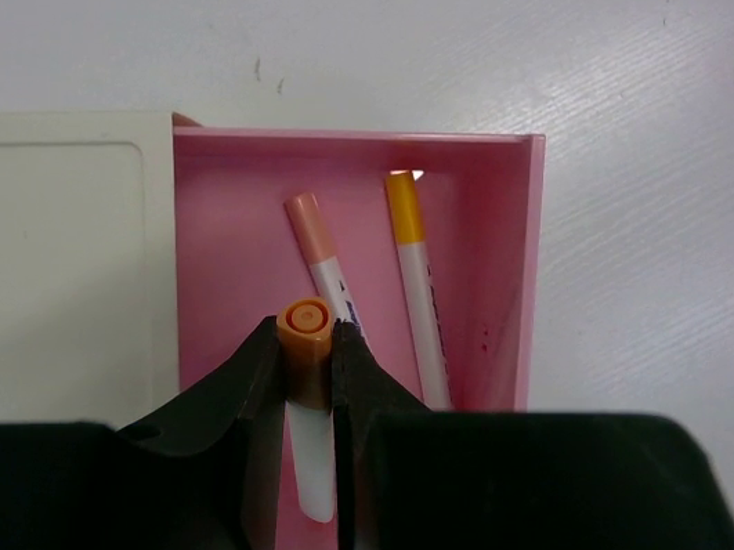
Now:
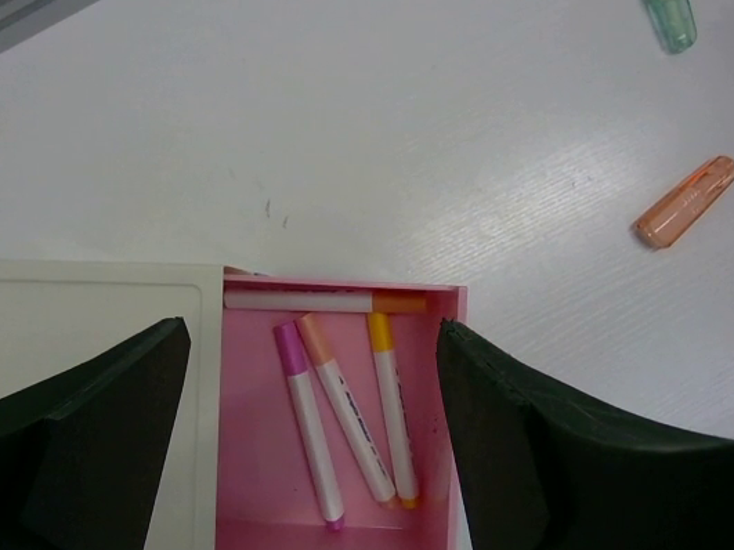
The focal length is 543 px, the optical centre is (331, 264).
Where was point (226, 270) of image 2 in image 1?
[175, 119]
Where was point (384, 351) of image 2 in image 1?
[412, 243]
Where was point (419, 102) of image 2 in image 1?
out of view
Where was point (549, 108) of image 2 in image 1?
out of view
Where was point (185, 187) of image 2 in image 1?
[152, 44]
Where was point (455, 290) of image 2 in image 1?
[526, 142]
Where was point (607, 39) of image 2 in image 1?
out of view
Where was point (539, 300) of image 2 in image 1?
[610, 180]
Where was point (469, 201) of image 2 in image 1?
[521, 49]
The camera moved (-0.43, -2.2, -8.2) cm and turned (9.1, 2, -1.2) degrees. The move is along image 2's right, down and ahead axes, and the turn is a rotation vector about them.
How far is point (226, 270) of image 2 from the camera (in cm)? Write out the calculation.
Same point in image 1: (175, 119)
Lens distortion: small
Corrected for the turn = (175, 119) rotated by (-9.1, -2, 1.2) degrees = (161, 204)
Parallax in y = 204 - 270 = -66 px
Pixels from centre = 204 - 264 = -60 px
Depth = (focal length * move down - pixels from centre * move ahead) / parallax = (543 * (-2.2) - (-60) * (-8.2)) / (-66) = (-1194.6 - 492) / (-66) = -1686.6 / (-66) = 25.6 cm
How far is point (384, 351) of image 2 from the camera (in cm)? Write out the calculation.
Same point in image 1: (412, 243)
Lens distortion: small
Corrected for the turn = (412, 243) rotated by (-9.1, -2, 1.2) degrees = (393, 331)
Parallax in y = 331 - 351 = -20 px
Pixels from centre = 331 - 264 = 67 px
Depth = (focal length * move down - pixels from centre * move ahead) / parallax = (543 * (-2.2) - 67 * (-8.2)) / (-20) = (-1194.6 - (-549.4)) / (-20) = -645.2 / (-20) = 32.3 cm
